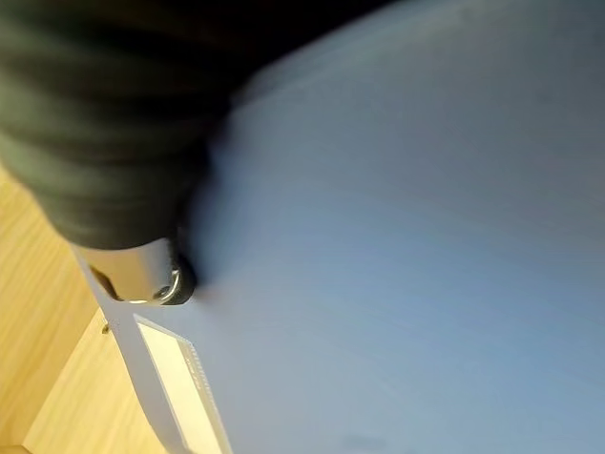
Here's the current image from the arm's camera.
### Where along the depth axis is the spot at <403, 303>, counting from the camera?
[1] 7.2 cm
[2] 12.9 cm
1

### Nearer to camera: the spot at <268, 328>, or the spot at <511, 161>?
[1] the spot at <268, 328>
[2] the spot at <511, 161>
2

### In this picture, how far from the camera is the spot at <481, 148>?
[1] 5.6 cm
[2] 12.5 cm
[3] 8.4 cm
1

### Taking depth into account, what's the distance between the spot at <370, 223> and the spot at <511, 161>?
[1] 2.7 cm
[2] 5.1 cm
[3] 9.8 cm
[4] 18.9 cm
1

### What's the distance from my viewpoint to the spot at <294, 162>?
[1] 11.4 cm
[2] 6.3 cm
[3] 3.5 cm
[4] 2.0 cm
2

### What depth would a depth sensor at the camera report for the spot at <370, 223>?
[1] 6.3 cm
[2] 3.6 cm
1

